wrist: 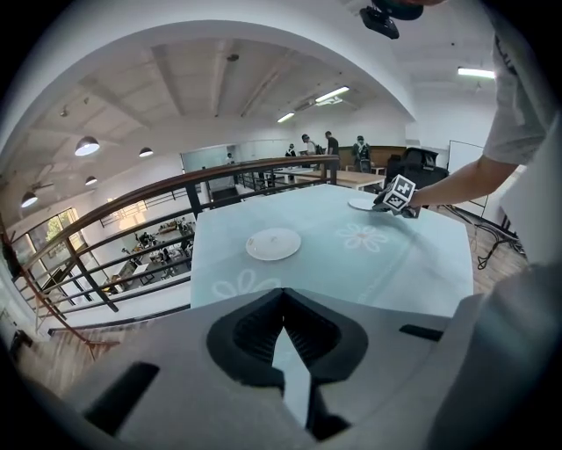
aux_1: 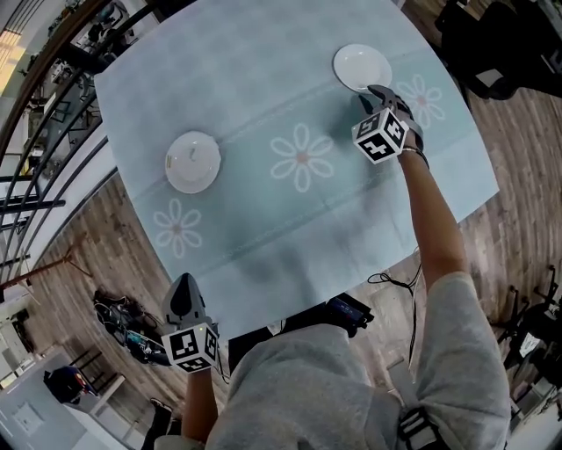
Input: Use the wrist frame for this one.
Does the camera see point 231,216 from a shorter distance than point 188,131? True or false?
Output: True
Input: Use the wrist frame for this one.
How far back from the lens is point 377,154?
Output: 11.0 feet
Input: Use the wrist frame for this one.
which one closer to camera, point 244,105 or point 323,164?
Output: Point 323,164
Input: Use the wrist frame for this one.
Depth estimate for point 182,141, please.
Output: 13.6 feet
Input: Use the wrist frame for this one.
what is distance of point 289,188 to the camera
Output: 3.5 feet
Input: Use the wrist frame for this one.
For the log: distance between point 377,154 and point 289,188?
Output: 13.9 feet
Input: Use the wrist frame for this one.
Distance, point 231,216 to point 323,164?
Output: 3.8 feet
